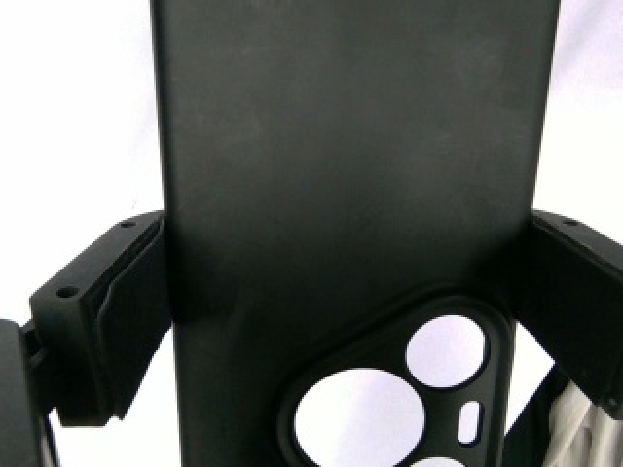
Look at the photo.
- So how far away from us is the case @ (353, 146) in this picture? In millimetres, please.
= 77
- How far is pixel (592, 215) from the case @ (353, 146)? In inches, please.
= 6.2
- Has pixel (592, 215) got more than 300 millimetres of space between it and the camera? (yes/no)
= No.
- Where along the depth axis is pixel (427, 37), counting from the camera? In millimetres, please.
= 73
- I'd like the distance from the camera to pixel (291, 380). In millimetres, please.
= 87
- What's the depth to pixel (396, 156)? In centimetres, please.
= 7.7
